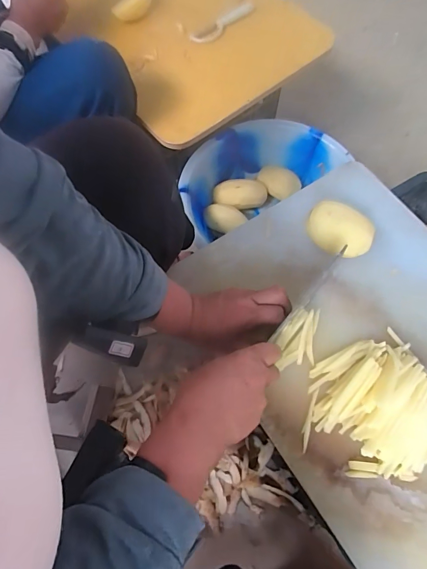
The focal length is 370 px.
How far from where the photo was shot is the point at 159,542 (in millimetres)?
239

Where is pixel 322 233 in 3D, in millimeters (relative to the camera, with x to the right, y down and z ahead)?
(143, -68, 489)

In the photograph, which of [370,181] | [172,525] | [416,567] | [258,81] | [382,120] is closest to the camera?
[172,525]

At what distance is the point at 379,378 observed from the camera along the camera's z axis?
44.1 centimetres

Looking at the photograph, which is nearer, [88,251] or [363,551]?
[88,251]

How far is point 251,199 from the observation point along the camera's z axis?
2.680 feet

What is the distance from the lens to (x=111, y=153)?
0.355 m

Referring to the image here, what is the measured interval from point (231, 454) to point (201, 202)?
1.688ft

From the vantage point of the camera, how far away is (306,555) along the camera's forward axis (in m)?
0.607

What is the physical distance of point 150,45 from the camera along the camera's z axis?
69.0 cm

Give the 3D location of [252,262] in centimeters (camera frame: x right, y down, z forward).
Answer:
(5.5, -3.1, 51.2)

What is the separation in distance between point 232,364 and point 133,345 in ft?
0.338

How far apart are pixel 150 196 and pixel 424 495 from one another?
44.0 cm

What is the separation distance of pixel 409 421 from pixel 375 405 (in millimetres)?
39

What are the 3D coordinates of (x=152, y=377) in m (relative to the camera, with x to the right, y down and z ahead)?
(-0.121, 0.185, 0.735)

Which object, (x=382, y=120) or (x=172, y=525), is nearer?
(x=172, y=525)

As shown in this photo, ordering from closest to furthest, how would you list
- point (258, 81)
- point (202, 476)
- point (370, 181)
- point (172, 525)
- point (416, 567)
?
1. point (172, 525)
2. point (202, 476)
3. point (416, 567)
4. point (370, 181)
5. point (258, 81)

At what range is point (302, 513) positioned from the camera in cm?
62.9

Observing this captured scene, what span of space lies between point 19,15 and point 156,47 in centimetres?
22.9

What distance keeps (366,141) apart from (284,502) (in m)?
0.926

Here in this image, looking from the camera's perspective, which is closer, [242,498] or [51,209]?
[51,209]

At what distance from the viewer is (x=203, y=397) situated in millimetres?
319

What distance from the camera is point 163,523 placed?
0.247m
